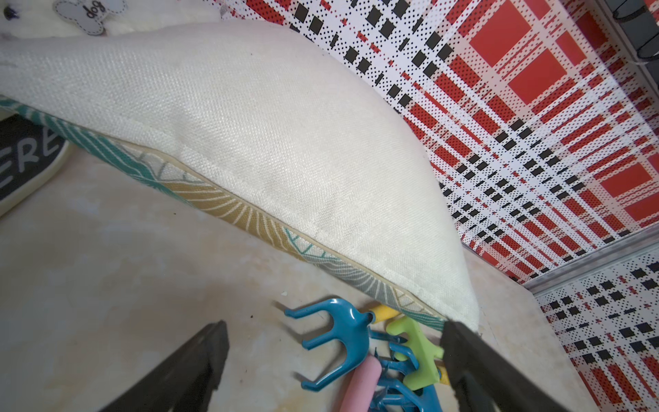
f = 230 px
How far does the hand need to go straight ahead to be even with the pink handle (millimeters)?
Around 61mm
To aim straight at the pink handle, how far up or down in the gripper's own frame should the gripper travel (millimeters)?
164mm down
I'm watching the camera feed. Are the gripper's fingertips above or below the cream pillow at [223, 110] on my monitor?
Below
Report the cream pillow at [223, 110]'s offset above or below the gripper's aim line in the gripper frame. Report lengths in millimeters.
70mm up
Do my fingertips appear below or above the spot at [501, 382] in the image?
Above
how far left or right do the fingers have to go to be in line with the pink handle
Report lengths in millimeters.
27mm to the right
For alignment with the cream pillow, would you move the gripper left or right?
Left
